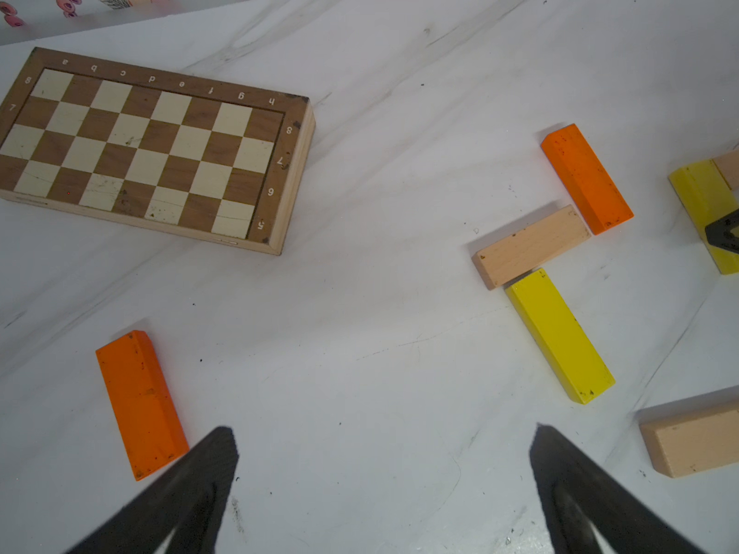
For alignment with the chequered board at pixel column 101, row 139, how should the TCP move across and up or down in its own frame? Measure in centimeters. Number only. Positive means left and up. 22.0, 6.4
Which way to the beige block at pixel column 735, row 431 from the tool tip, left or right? right
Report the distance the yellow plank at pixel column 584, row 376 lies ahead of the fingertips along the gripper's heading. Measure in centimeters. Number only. 10.0
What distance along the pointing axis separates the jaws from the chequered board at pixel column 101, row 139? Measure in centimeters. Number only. 19.5
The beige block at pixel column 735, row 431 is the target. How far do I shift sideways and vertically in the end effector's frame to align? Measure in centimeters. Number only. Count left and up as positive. -23.7, -9.9
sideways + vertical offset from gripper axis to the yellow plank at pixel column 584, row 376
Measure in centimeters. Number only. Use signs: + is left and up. -13.9, -7.2
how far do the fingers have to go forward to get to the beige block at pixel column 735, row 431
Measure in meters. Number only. 0.079
